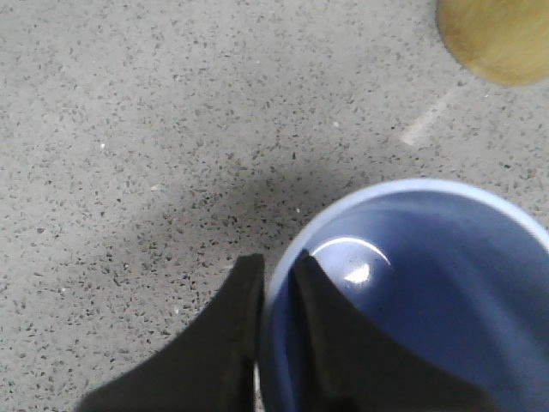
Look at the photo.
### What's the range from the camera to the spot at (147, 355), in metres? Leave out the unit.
0.203

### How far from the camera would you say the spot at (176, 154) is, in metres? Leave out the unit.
0.220

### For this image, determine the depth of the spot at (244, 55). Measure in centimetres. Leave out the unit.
23.0

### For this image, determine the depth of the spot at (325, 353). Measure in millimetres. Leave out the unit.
72

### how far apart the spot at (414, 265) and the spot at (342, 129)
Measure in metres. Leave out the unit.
0.086

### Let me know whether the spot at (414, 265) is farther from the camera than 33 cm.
No.

